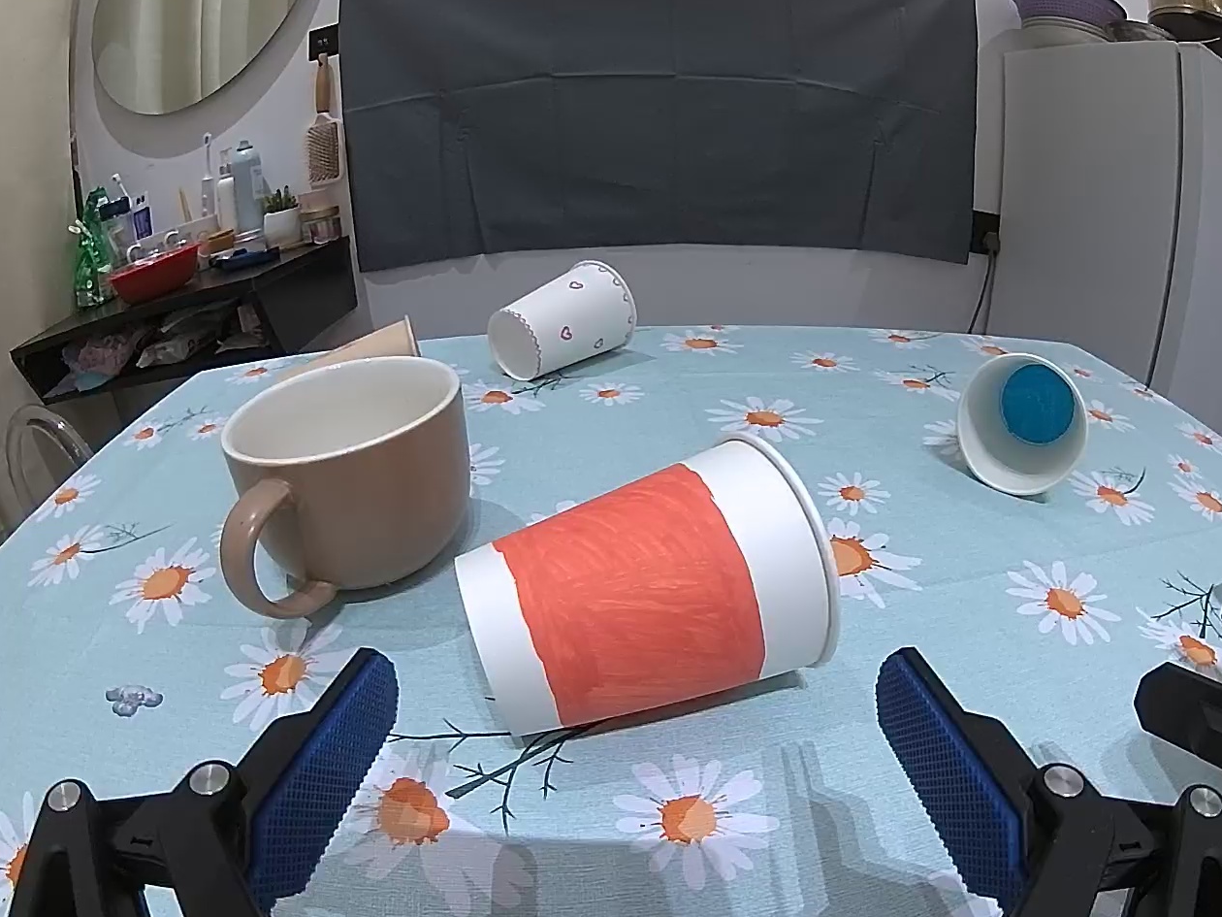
How far should the jaws open to grab the heart-print cup in millimetres? Tell me briefly.
Approximately 62 mm.
In this image, which is closer: the cluttered shelf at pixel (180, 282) or the brown mug? Tell me briefly.
The brown mug.
length the heart-print cup please
(Unit: millimetres) Tell me briefly.
109 mm.
From this vantage point, how far off is the heart-print cup in millimetres? Tell me briefly.
I'd estimate 394 mm.
